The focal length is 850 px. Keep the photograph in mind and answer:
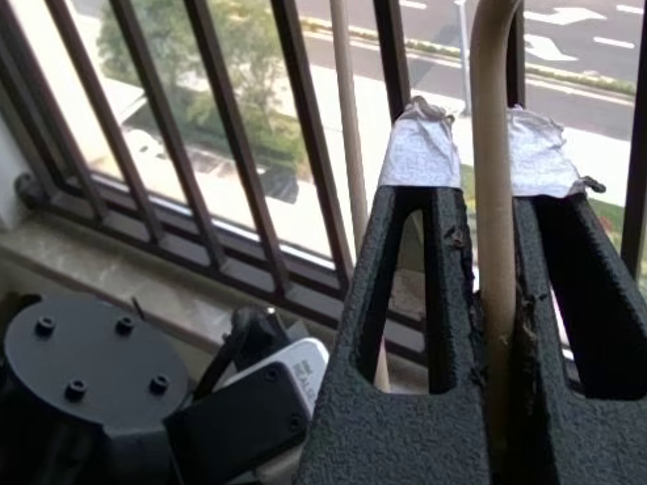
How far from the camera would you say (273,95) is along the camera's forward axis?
3.594 ft

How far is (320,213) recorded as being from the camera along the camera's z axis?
1193mm

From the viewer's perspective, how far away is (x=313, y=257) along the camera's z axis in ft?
4.205

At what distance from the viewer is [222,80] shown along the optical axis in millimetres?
1102

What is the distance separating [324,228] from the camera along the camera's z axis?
3.992 feet

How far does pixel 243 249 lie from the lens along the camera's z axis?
1.346m

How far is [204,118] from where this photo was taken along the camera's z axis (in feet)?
3.975

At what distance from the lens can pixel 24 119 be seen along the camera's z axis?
4.812ft

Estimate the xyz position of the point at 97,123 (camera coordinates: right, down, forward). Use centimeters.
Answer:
(-35.5, -19.5, 140.3)

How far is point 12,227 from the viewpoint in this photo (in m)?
1.582

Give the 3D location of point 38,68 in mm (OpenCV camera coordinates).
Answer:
(-436, -275, 1357)

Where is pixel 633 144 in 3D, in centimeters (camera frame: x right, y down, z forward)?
(29.6, -9.2, 77.2)
